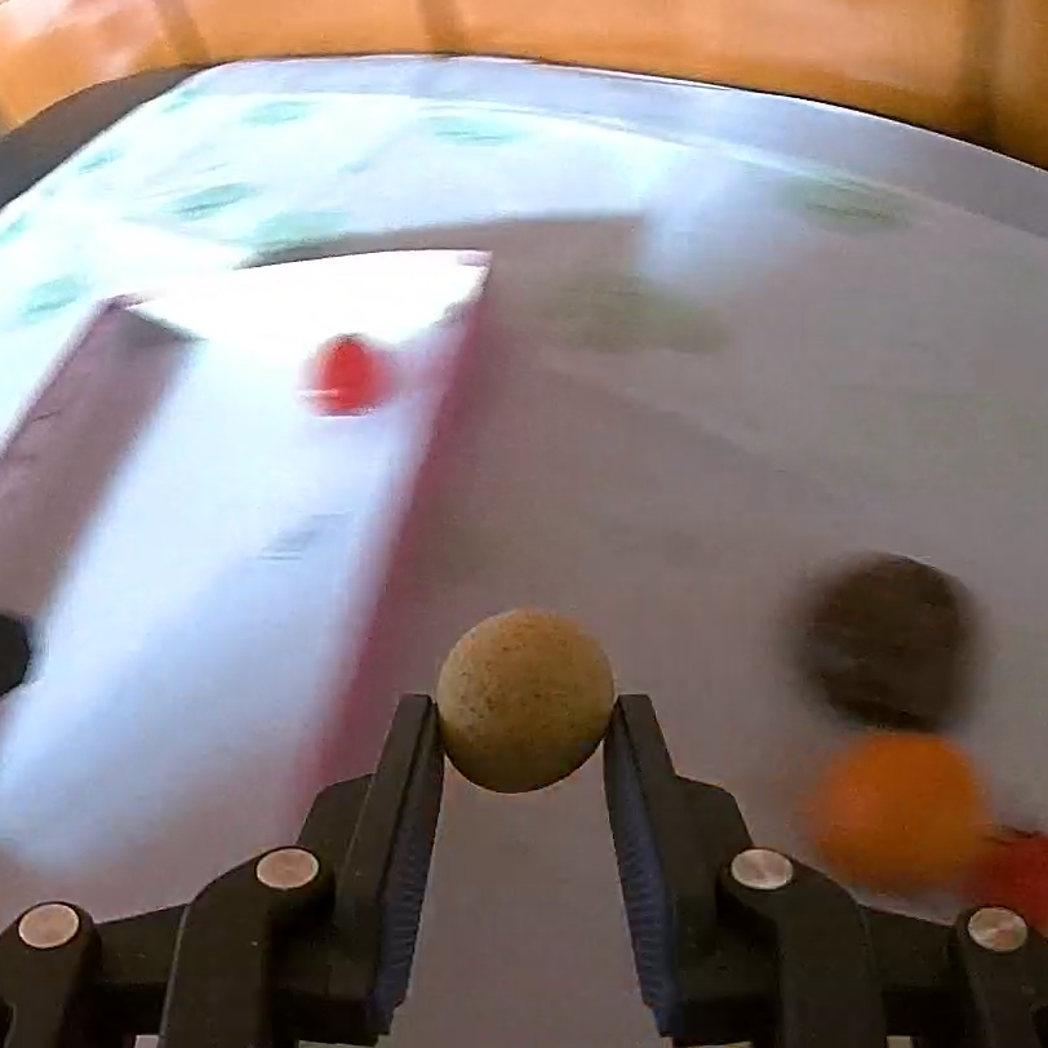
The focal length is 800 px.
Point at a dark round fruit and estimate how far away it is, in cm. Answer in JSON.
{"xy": [886, 633], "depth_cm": 17.8}
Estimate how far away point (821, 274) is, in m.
0.288
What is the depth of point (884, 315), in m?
0.270
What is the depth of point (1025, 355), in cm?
24.8
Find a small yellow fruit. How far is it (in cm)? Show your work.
Pixel: (527, 685)
Edge pixels: (510, 612), (541, 786)
Size in the image = sqrt((541 - 510)^2 + (786 - 612)^2) = 177 px
Real size: about 2.5 cm
Distance from the camera = focal length * real size / size in the image = 800 * 2.5 / 177 = 11.3 cm
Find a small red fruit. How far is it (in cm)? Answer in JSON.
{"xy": [1022, 871], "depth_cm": 13.9}
